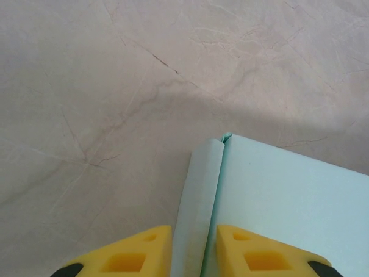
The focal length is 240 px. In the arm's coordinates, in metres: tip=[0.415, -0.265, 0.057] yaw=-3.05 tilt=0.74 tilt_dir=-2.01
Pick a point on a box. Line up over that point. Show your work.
Box: pixel (293, 201)
Going straight down, the gripper lands at: (193, 237)
Offset right in the picture ≈ 0.044 m
Offset up in the picture ≈ 0.013 m
Picture right, in the arm's axes = (cos(yaw), sin(yaw)) = (cos(-3.05), sin(-3.05)) = (-0.996, -0.091)
Picture up, in the arm's axes = (-sin(yaw), cos(yaw)) = (0.091, -0.996)
Move = offset right * picture right + offset up * picture up = 0.044 * (-0.996, -0.091) + 0.013 * (0.091, -0.996) = (-0.043, -0.017) m
New position = tip + move = (0.415, -0.265) + (-0.043, -0.017) = (0.372, -0.282) m
Length of the move = sqrt((-0.043)^2 + (-0.017)^2) = 0.046 m
Lined up to begin with (within 0.02 m)? 0.046 >= 0.02, so no
